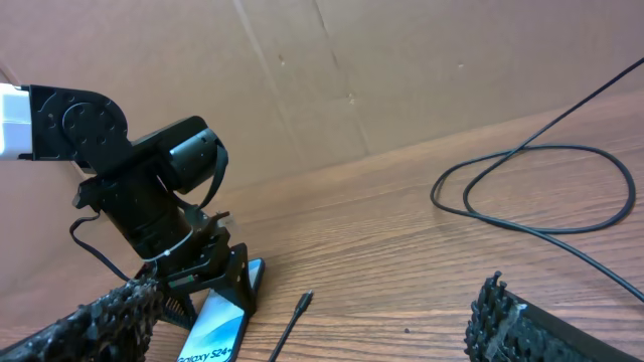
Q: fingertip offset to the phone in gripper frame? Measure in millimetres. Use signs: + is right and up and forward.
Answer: -114, -234, 172
